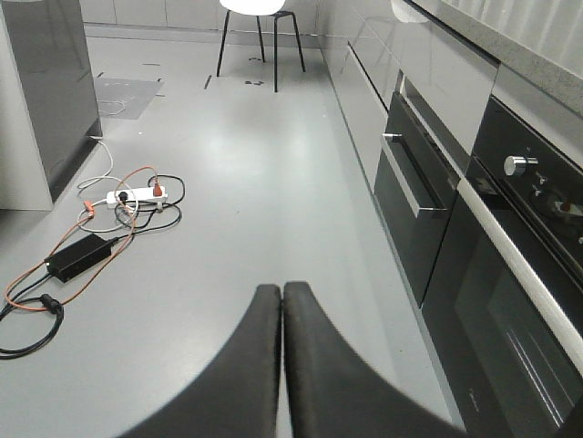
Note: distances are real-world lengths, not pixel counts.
- From point x=370, y=214, how far is point x=158, y=62?
- roughly 2.18 m
- Which is at less depth: point x=491, y=205 or point x=441, y=99?
- point x=491, y=205
- For point x=278, y=241 and point x=158, y=62, whose distance to the camera is larger?
- point x=158, y=62
- Compute the depth of point x=374, y=58 in camera coordinates.
- roughly 1.76 m
- For this image, determine the depth of point x=332, y=132.
- roughly 2.41 m
- Give me the depth of point x=370, y=214.
- roughly 1.78 m
- What is the distance between point x=374, y=58 and point x=332, y=132, measured point to point?
- roughly 0.69 m
